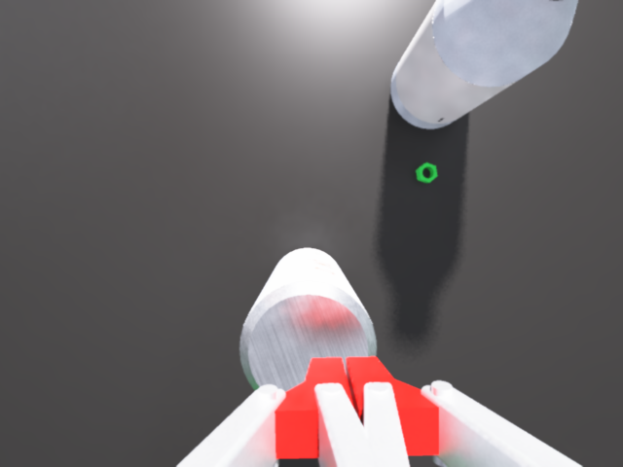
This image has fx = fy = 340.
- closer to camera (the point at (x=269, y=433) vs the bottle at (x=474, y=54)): point at (x=269, y=433)
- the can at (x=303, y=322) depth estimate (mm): 127
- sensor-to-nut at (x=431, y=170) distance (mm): 254
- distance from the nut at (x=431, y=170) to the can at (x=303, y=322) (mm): 177
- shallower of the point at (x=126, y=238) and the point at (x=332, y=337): point at (x=332, y=337)
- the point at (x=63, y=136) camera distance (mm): 253
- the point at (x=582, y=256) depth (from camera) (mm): 263
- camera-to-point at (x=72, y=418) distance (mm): 264
